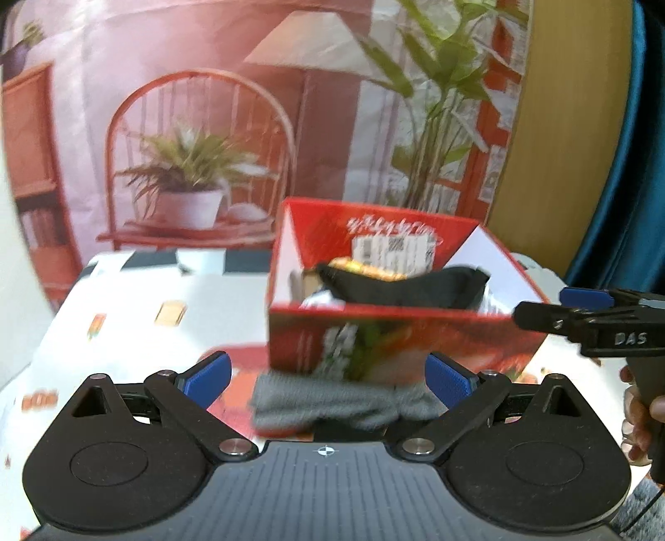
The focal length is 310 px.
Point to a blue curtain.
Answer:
(624, 167)

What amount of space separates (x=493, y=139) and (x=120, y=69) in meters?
0.83

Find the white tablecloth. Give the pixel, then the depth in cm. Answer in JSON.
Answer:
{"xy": [137, 300], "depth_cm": 40.3}

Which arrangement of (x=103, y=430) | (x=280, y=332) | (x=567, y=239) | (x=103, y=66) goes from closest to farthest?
(x=103, y=430), (x=280, y=332), (x=103, y=66), (x=567, y=239)

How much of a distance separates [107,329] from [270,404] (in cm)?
26.8

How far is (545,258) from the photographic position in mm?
702

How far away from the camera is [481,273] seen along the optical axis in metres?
0.35

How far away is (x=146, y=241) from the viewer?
0.63 meters

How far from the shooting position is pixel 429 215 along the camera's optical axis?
0.44 meters

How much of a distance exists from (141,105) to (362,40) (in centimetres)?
44.2

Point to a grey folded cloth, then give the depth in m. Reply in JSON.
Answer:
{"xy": [333, 402], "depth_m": 0.276}

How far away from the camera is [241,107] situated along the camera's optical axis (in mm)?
507

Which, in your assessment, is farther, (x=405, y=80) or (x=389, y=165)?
(x=389, y=165)

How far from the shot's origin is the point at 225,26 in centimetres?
40.1

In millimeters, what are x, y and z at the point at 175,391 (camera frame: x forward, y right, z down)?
(80, -45, 33)

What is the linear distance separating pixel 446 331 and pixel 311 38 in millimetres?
541

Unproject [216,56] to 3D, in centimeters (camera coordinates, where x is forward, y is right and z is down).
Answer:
(43.5, -20.6, -41.1)

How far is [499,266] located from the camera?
383 millimetres

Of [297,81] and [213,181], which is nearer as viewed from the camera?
[297,81]

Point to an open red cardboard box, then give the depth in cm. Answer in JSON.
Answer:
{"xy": [374, 329], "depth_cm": 25.8}

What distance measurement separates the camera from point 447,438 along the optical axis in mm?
61
